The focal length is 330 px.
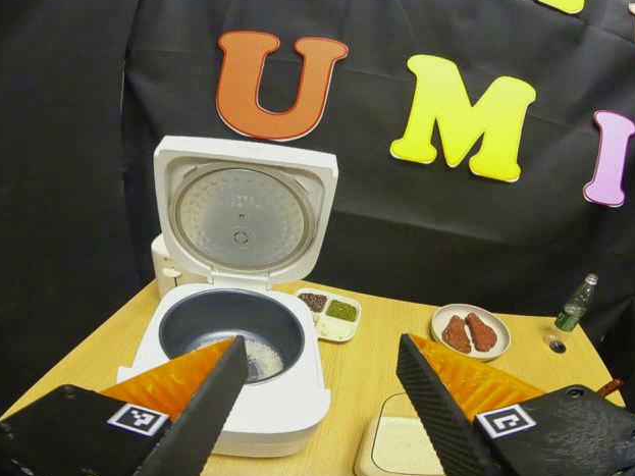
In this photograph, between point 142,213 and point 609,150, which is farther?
point 142,213

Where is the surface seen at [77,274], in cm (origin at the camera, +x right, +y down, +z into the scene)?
(-62.7, 12.9, 68.0)

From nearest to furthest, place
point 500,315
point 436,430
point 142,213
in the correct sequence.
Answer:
point 436,430, point 500,315, point 142,213

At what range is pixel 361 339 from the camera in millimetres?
605

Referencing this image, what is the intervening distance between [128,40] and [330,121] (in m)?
0.583

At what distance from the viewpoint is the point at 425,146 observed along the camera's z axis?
685 millimetres

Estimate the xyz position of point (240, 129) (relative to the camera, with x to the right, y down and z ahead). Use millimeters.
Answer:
(-186, -283, 709)

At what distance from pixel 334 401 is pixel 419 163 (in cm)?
58.5

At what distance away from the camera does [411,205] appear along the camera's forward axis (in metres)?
0.744

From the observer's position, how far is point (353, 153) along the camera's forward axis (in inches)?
27.88

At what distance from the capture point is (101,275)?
2.474ft

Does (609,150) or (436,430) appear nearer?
(436,430)

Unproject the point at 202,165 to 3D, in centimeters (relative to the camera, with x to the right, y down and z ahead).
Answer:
(-13.6, -9.3, 35.4)

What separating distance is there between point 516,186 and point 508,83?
29.1 centimetres

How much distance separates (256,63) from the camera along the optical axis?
25.18 inches

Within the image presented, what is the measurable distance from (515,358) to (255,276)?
1.832 ft

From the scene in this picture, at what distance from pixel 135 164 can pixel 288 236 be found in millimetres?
579

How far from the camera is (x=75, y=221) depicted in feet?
2.102

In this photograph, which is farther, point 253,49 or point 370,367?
point 253,49

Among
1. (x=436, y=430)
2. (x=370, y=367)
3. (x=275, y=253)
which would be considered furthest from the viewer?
(x=370, y=367)

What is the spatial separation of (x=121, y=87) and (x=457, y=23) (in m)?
0.832

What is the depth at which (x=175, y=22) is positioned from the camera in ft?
1.902

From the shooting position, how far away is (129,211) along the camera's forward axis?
79.3cm
